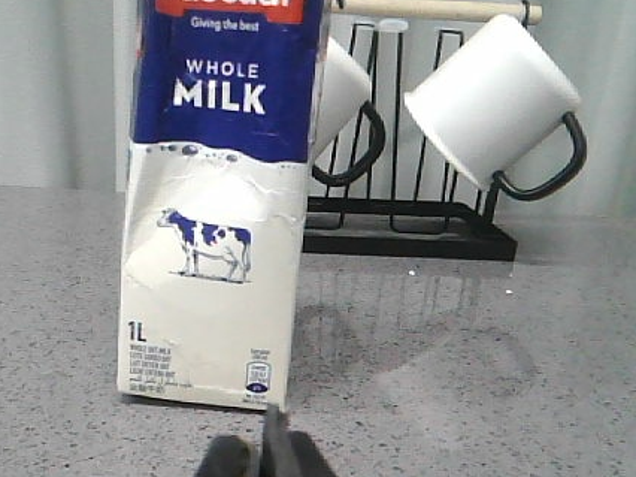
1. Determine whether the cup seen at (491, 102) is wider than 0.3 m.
no
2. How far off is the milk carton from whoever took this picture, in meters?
0.271
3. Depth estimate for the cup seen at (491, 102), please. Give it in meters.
0.491
